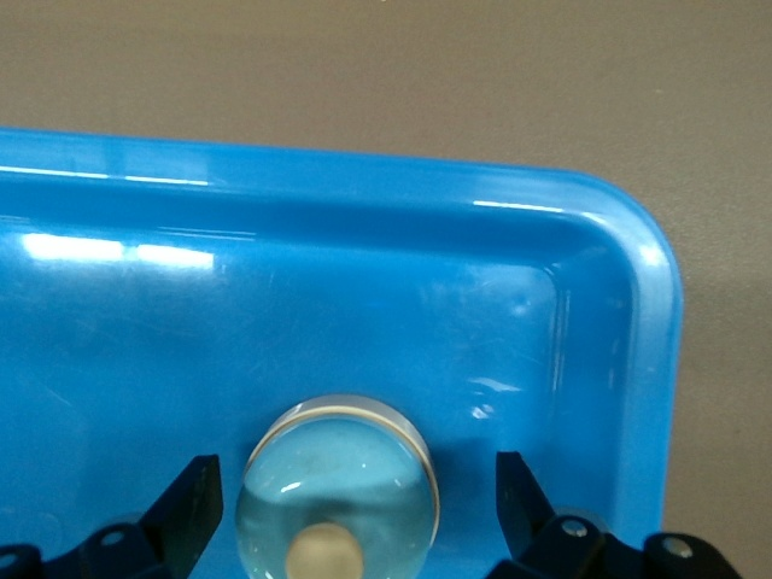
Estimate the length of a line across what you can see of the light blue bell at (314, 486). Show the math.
Actual size ≈ 5.7 cm
Endpoints: (243, 486), (437, 486)
Size in pixels = 437 - 243 = 194 px
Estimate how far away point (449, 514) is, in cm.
15.9
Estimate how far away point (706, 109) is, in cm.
15.5
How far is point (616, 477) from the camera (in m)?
0.130
